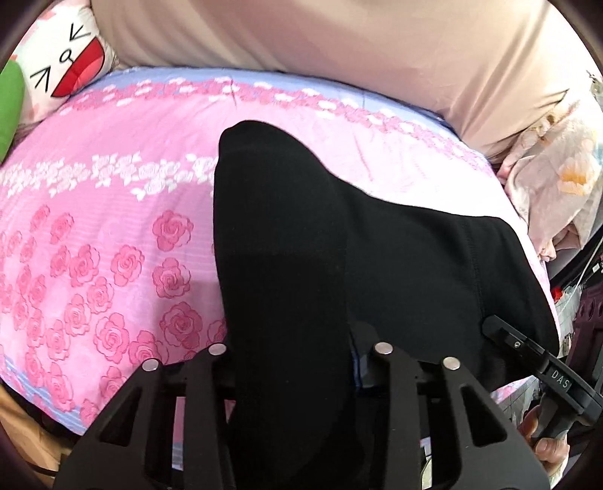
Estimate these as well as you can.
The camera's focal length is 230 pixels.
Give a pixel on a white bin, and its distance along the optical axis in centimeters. No white bin visible.
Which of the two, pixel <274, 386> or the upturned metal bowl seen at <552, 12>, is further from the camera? Upturned metal bowl not visible.
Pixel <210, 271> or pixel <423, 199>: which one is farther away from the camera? Pixel <423, 199>.
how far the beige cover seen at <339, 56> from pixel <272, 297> 50.9 cm.
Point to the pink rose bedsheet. <112, 234>
